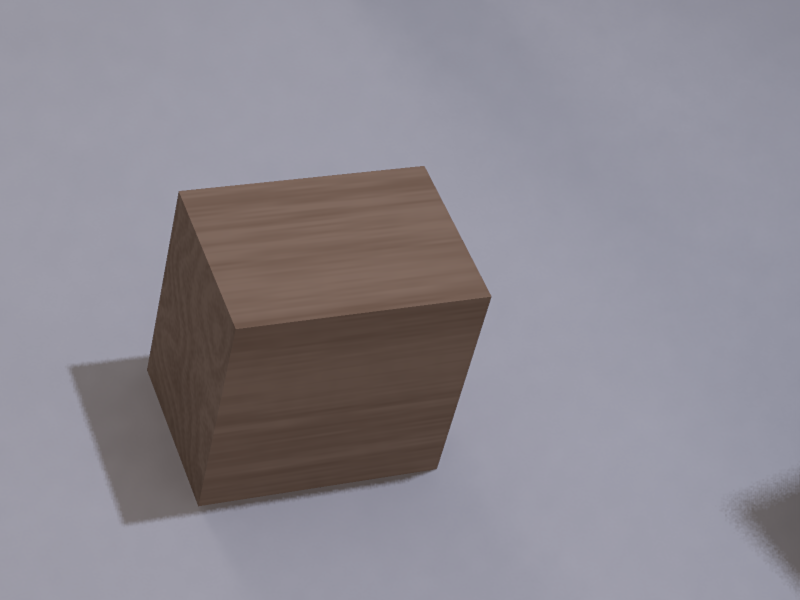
Between point (501, 298) and the block at (313, 331), the distance is 12 cm.
The block at (313, 331) has a depth from the camera of 55 cm.
The depth at point (160, 577) is 57 cm.
The depth at point (372, 418) is 58 cm.
The depth of point (405, 158) is 69 cm.
